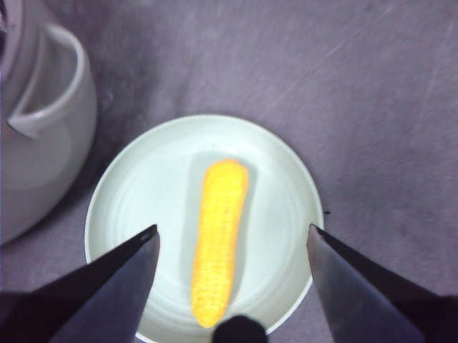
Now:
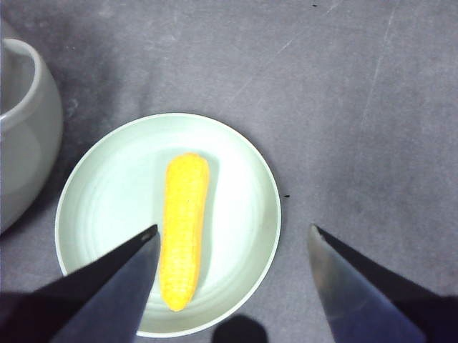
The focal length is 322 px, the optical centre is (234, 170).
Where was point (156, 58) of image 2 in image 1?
[196, 54]
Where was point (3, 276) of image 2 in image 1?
[24, 274]
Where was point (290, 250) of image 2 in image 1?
hidden
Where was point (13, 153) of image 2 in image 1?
[50, 149]
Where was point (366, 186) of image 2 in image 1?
[414, 208]
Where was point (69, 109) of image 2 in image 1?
[103, 103]
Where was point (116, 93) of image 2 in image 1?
[153, 88]
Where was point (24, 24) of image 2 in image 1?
[61, 8]
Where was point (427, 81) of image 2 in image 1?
out of view
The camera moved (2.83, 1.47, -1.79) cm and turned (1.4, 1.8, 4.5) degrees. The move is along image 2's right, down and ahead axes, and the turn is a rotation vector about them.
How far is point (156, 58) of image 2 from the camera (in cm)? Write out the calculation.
Match in image 1: (196, 54)
Lens distortion: small
Corrected for the turn = (196, 54) rotated by (-1.4, -1.8, -4.5) degrees = (177, 66)
Disparity in x = 177 - 156 = 21 px
Pixels from centre = 177 - 234 = -57 px
Depth = (focal length × move right - pixels from centre × move ahead) / disparity = (322 × 2.83 - (-57) × (-1.79)) / 21 = (911.26 - 102.03) / 21 = 809.23 / 21 = 38.5 cm
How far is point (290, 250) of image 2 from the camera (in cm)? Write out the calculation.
Match in image 1: hidden, so can't triangulate
Estimated depth ≈ 30.6 cm
